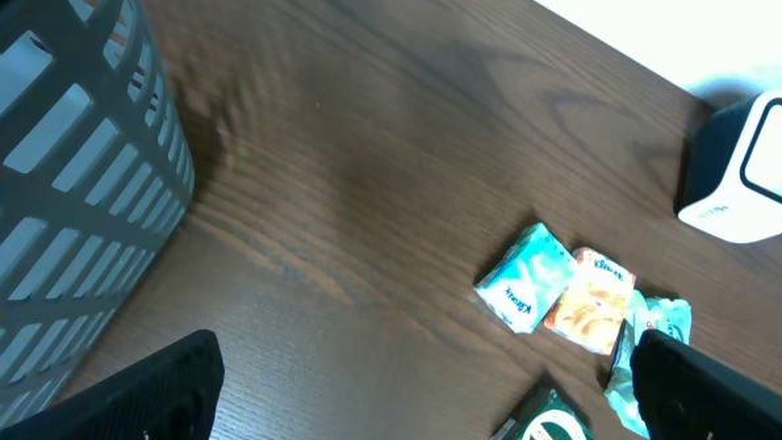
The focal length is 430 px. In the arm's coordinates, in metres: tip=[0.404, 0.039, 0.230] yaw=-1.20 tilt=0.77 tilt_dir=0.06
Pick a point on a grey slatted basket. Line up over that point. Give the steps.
Grey slatted basket: at (97, 172)
Going straight down, the gripper lands at: (329, 330)
Offset right in the picture ≈ -0.105 m
Offset up in the picture ≈ 0.061 m
Picture right, in the arm's axes = (cos(yaw), sin(yaw)) = (cos(-1.20), sin(-1.20)) = (0.362, -0.932)
Picture up, in the arm's axes = (-sin(yaw), cos(yaw)) = (0.932, 0.362)
Move = offset right × picture right + offset up × picture up = -0.105 × (0.362, -0.932) + 0.061 × (0.932, 0.362) = (0.019, 0.120) m
Goal = tip + move = (0.404, 0.039) + (0.019, 0.120) = (0.423, 0.159) m
Distance to move = √(0.019² + 0.120²) = 0.121 m
Lined up before the move (within 0.02 m)? 0.121 ≥ 0.02, so no
